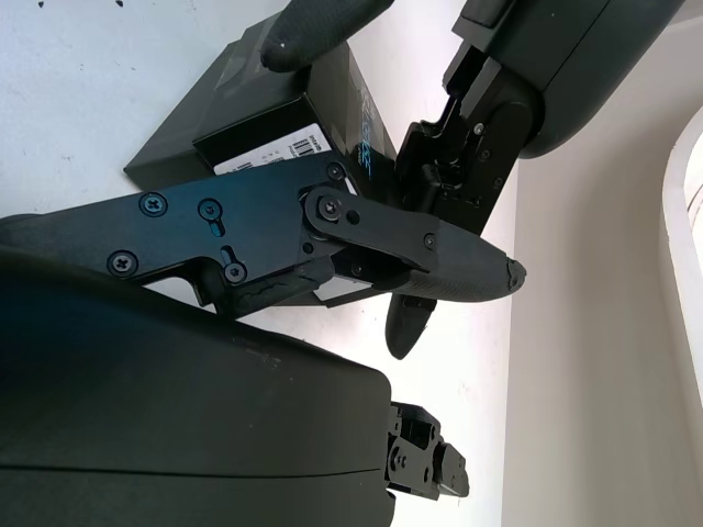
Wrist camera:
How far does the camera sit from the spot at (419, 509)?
32.9 centimetres
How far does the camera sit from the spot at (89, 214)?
6.6 centimetres
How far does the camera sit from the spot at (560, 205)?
88.5 centimetres
